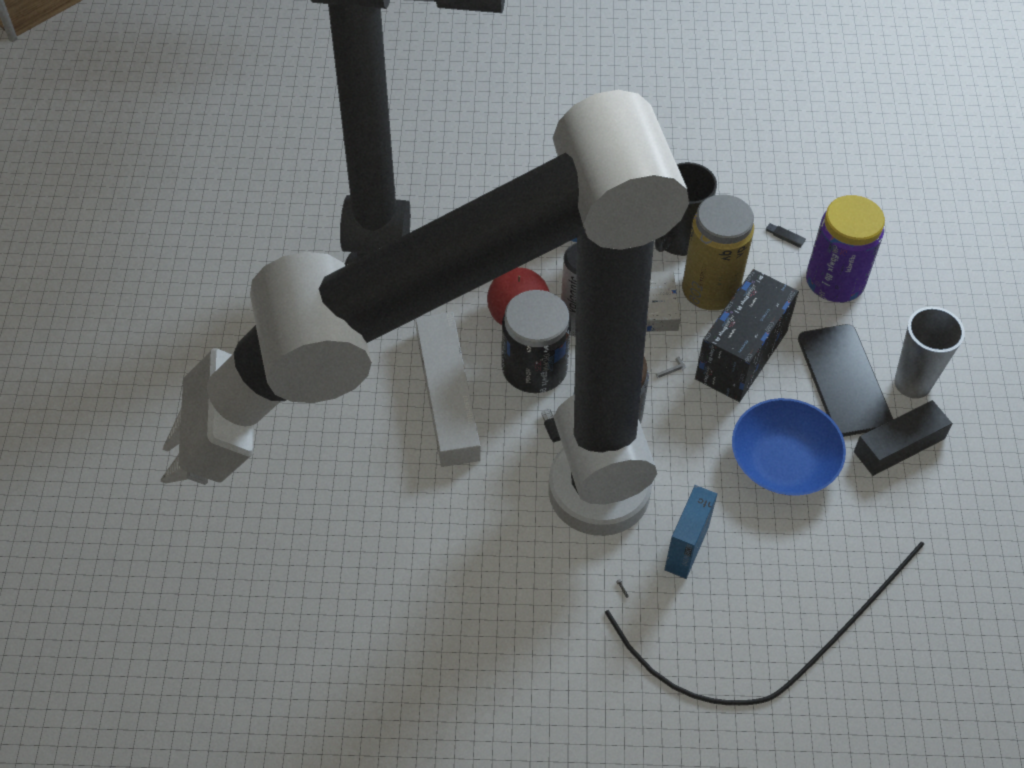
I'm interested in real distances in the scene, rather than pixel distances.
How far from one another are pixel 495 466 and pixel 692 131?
614 mm

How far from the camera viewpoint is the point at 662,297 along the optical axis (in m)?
1.85

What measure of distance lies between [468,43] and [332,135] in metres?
0.27

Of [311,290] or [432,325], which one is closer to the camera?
[311,290]

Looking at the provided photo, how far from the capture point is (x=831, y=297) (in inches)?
73.49

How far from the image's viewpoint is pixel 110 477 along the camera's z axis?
5.653 ft

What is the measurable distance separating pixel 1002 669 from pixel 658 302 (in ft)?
1.97

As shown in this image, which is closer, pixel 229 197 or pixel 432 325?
pixel 432 325

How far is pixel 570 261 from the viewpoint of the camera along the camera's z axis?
174.2 centimetres

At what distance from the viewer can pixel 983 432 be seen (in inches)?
69.74

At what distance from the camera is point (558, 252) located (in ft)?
6.30

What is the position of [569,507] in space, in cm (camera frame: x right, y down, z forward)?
(6.6, 14.2, 166.7)

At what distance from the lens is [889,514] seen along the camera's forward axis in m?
1.71

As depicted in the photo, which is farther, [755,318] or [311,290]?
[755,318]

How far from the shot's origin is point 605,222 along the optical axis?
3.994ft

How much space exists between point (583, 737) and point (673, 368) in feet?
1.61

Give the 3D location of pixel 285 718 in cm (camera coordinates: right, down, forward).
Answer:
(-24.4, 36.0, 156.0)
